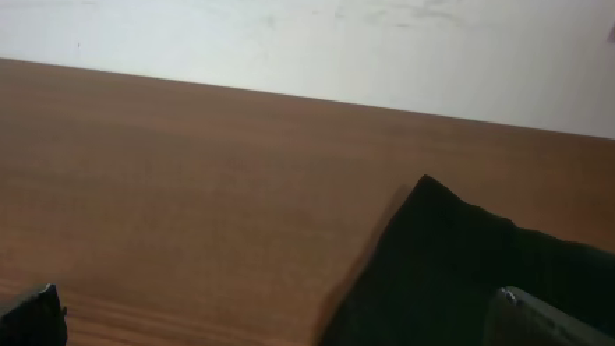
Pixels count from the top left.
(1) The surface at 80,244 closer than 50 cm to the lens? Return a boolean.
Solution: True
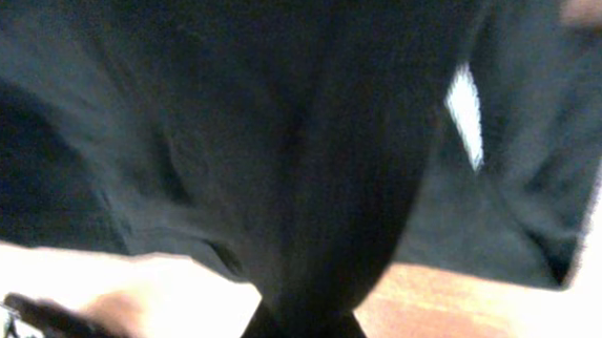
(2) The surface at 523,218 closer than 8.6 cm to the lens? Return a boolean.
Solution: False
